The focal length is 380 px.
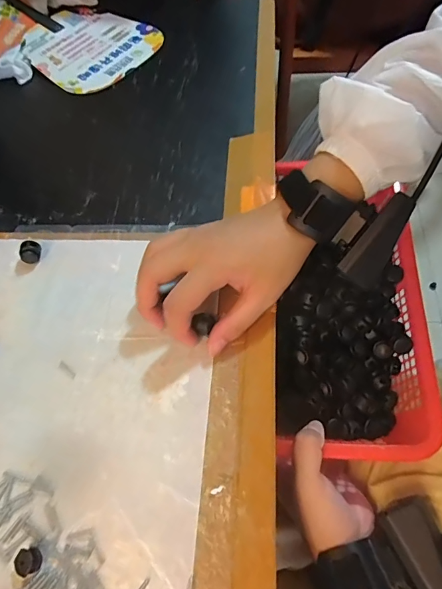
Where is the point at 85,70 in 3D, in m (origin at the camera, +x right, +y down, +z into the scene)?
(-0.165, -0.274, 0.475)

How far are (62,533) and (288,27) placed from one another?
1.062m

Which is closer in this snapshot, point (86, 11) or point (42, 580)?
point (42, 580)

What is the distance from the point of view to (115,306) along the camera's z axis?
1.007 feet

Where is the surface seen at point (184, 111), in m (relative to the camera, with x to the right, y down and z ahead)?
(-0.040, -0.199, 0.424)

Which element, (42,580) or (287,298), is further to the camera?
(287,298)

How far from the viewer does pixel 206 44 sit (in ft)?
1.575

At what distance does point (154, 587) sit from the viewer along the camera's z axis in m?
0.212

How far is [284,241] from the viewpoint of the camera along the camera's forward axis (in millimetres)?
272

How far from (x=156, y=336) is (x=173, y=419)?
0.064m

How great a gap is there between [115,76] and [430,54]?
353mm

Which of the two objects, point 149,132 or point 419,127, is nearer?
point 419,127

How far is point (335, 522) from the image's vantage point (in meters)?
0.268

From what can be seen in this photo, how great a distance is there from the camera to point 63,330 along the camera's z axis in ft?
0.976

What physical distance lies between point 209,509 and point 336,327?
0.607 feet

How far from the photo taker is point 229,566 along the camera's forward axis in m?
0.215

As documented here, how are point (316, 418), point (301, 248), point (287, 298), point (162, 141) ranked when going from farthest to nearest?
point (162, 141) → point (287, 298) → point (316, 418) → point (301, 248)

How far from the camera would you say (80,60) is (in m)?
0.485

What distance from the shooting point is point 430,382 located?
30.2 cm

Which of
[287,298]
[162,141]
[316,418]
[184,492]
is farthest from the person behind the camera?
[162,141]

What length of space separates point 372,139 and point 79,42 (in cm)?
43.4

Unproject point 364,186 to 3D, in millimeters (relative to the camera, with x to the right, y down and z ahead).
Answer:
(103, -77, 276)

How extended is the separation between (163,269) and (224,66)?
31.9cm
